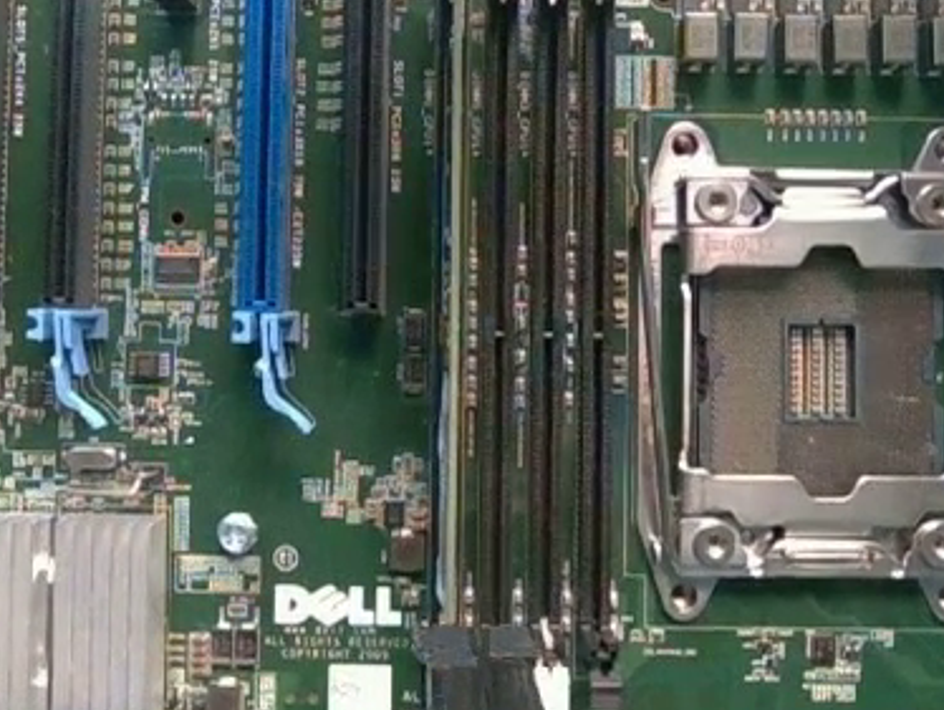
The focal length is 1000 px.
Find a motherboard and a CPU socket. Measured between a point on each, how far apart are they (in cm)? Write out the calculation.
Motherboard: pixel (389, 185), depth ≈ 21.2 cm
CPU socket: pixel (826, 395), depth ≈ 20.7 cm
Gap in the image plane ≈ 10.2 cm
Depth gap = 21.2 - 20.7 = 0.5 cm
Straight-line distance = √(gap in the image plane² + depth gap²) = √(10.2² + 0.5²) = 10.2 cm
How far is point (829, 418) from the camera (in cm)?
20.7
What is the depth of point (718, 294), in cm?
20.7
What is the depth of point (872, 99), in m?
0.212
